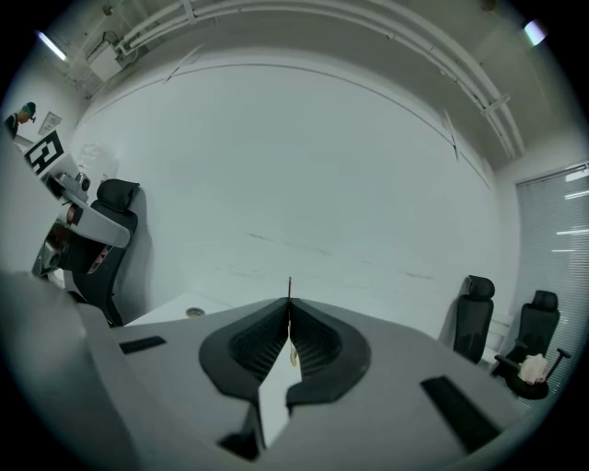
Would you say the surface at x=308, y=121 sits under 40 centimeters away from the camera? no
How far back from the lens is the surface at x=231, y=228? It's roughly 51.6 centimeters from the lens.
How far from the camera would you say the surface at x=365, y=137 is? It's about 57.3 centimeters away.
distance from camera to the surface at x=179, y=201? Looks like 50.7 centimeters.
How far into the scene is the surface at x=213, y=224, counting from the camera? Roughly 51.2 centimeters from the viewpoint.
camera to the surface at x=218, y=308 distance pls Depth: 45.2 centimeters.
